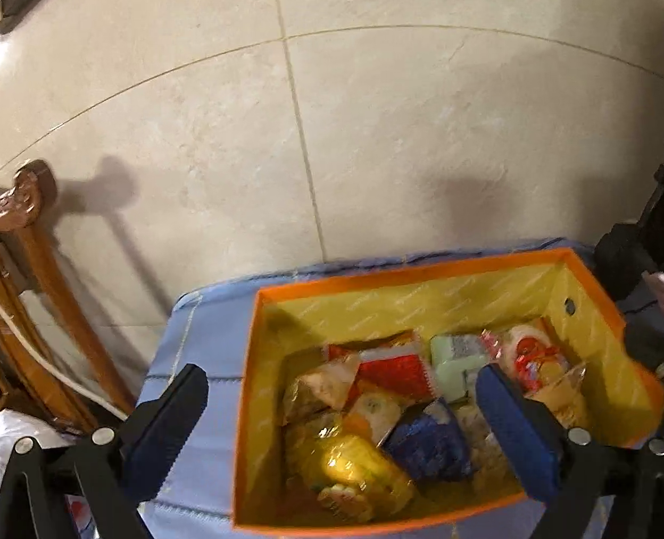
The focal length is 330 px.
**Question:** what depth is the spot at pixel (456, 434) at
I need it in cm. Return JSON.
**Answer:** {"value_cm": 23.1}

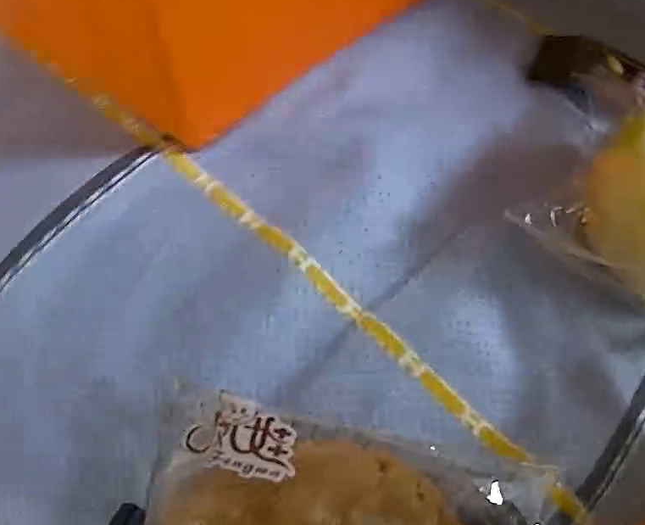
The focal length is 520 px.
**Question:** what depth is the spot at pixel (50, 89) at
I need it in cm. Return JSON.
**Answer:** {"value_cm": 18.8}

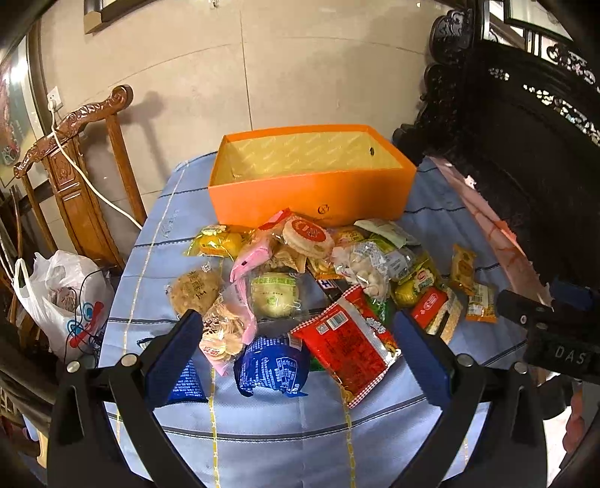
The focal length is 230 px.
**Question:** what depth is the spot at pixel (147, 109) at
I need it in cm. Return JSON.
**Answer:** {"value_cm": 44.5}

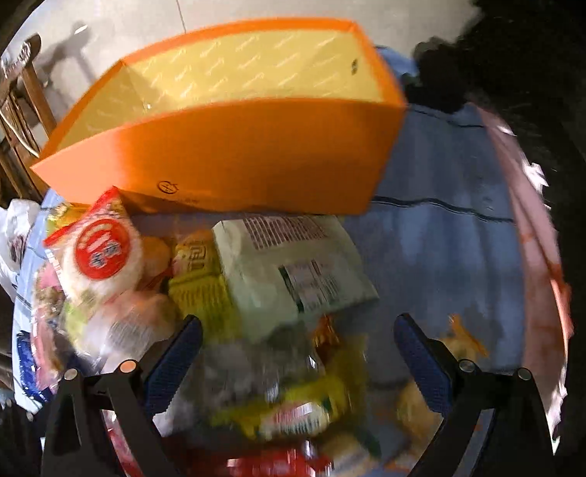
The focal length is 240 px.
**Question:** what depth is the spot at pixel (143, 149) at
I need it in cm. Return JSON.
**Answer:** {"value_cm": 11.6}

